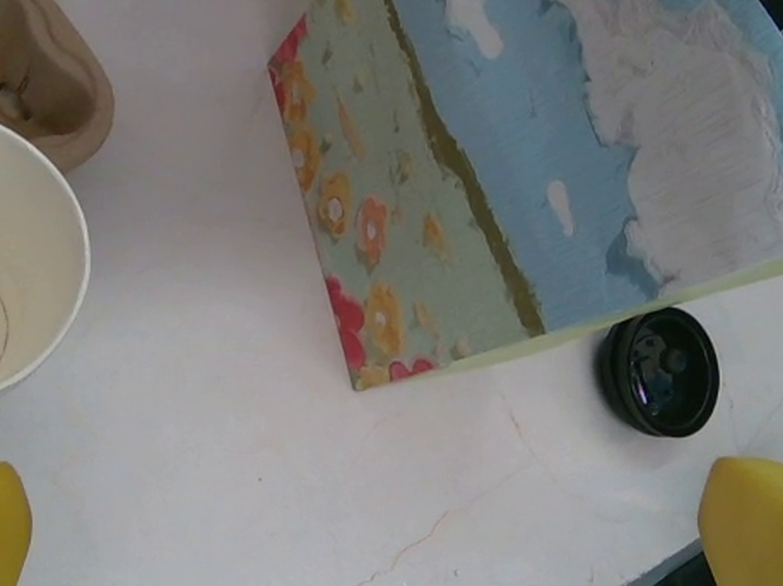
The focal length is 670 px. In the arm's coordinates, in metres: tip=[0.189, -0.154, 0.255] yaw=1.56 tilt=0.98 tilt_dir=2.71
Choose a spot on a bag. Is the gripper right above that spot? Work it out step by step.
Bag: at (624, 127)
Where the gripper would land: (67, 526)
Offset right in the picture ≈ 0.107 m
Offset up in the picture ≈ 0.108 m
Picture right, in the arm's axes = (cos(yaw), sin(yaw)) = (cos(1.56), sin(1.56)) = (0.011, 1.000)
Picture up, in the arm's axes = (-sin(yaw), cos(yaw)) = (-1.000, 0.011)
Move = offset right × picture right + offset up × picture up = 0.107 × (0.011, 1.000) + 0.108 × (-1.000, 0.011) = (-0.107, 0.108) m
New position = tip + move = (0.189, -0.154) + (-0.107, 0.108) = (0.082, -0.046) m
Length of the move = √((-0.107)² + 0.108²) = 0.152 m
Lined up (within 0.02 m)? 0.152 ≥ 0.02, so no
